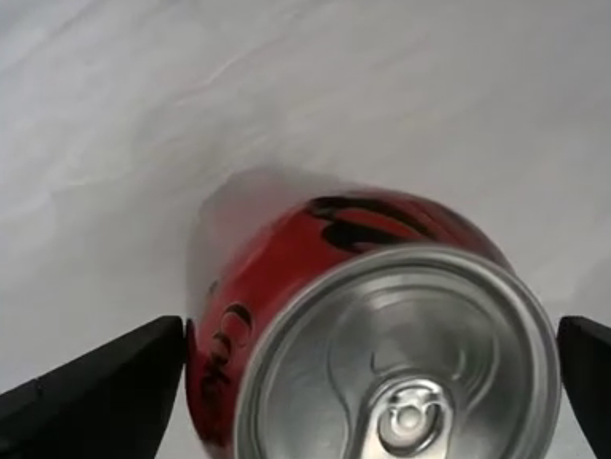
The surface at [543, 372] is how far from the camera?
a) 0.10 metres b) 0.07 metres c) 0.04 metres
a
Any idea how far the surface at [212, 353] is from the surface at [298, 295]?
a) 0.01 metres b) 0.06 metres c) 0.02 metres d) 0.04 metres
c
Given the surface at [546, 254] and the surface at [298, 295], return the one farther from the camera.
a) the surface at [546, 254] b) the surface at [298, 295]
a
